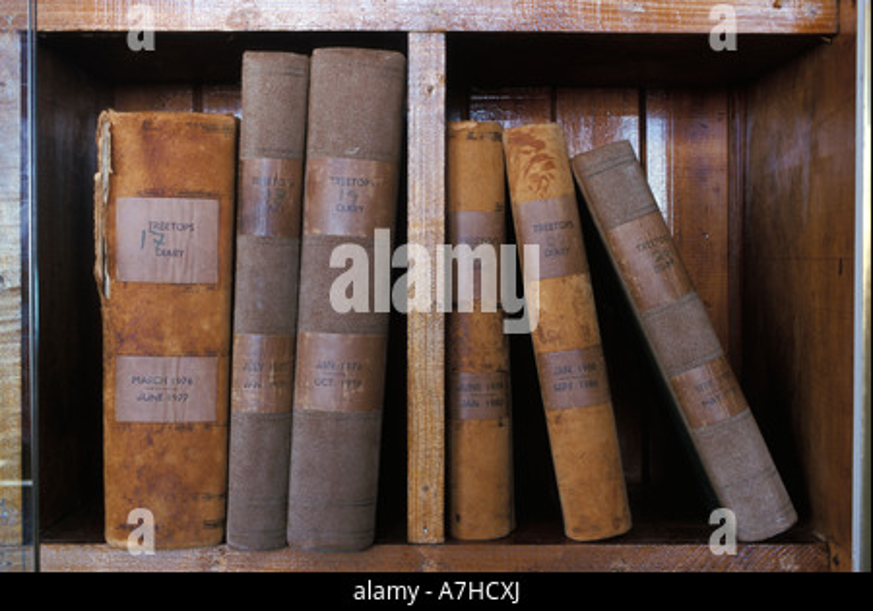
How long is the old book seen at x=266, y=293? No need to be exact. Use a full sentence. The estimated length of the old book seen at x=266, y=293 is 35 cm.
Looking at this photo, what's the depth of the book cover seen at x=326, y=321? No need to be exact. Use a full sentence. Relative to the camera, the book cover seen at x=326, y=321 sits at a depth of 84 cm.
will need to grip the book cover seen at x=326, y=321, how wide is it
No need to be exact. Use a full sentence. To fit around the book cover seen at x=326, y=321, the fingers should spread 6 cm.
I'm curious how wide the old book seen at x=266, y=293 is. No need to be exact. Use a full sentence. The width across the old book seen at x=266, y=293 works out to 4 cm.
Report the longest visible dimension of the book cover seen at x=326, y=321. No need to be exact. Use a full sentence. The longest visible dimension of the book cover seen at x=326, y=321 is 35 cm.
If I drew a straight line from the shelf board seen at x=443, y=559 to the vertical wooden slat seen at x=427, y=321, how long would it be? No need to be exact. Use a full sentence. The distance separating the shelf board seen at x=443, y=559 and the vertical wooden slat seen at x=427, y=321 is roughly 17 cm.
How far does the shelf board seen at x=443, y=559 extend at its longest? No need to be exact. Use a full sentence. Tip to tip, the shelf board seen at x=443, y=559 measures about 56 cm.
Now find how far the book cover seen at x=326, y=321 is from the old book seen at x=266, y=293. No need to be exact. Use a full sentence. The actual distance between the old book seen at x=266, y=293 and the book cover seen at x=326, y=321 is close to 5 cm.
